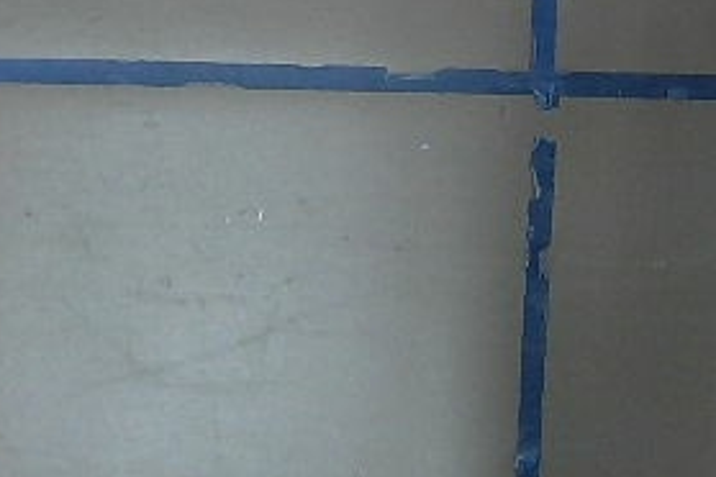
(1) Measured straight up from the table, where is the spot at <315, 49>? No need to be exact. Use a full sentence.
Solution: Measured up from the table, the spot at <315, 49> is at 0 millimetres.
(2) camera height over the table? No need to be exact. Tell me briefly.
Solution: The lens's height over the table is 479 millimetres.
